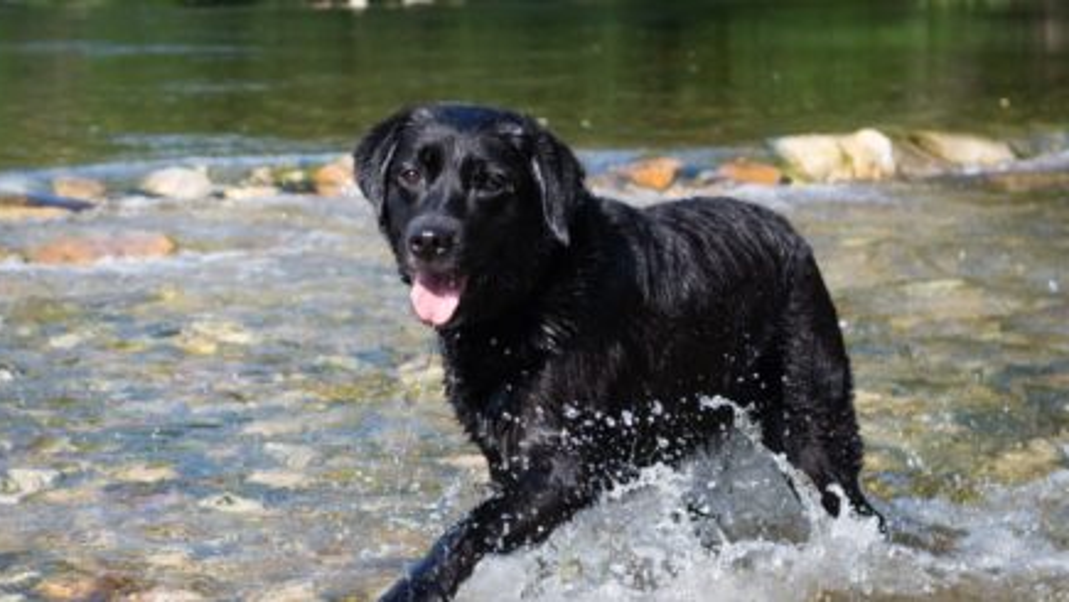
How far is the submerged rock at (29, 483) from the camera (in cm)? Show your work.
Edge pixels: (5, 479), (59, 478)
Actual span: about 22.5 cm
Apparent span = sqrt((59 - 5)^2 + (479 - 478)^2) = 54 px
Focal length: about 1860 px
Distance = focal length * actual span / apparent span = 1860 * 22.5 / 54 = 775.0 cm
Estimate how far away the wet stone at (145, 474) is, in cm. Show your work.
Edge pixels: (113, 473), (177, 473)
Actual span: about 26.7 cm
Apparent span = 177 - 113 = 64 px
Distance = focal length * actual span / apparent span = 1860 * 26.7 / 64 = 776.0 cm
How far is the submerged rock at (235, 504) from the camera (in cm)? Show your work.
Edge pixels: (199, 501), (265, 510)
Actual span: about 26.7 cm
Apparent span = sqrt((265 - 199)^2 + (510 - 501)^2) = 67 px
Distance = focal length * actual span / apparent span = 1860 * 26.7 / 67 = 741.2 cm
